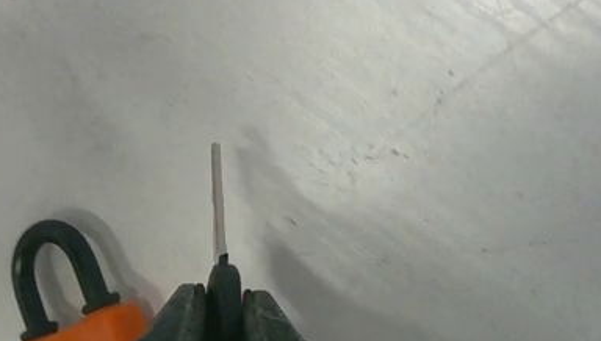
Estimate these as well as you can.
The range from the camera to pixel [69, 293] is 19.2 cm.
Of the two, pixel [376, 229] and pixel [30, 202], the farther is pixel [30, 202].
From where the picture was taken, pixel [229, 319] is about 13.3 cm away.
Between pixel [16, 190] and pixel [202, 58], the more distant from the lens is pixel [16, 190].
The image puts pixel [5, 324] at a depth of 20.3 cm.
